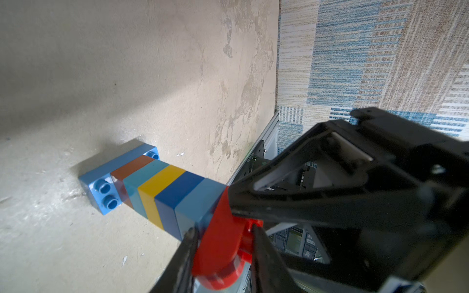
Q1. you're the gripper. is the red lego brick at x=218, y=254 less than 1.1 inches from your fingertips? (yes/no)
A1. yes

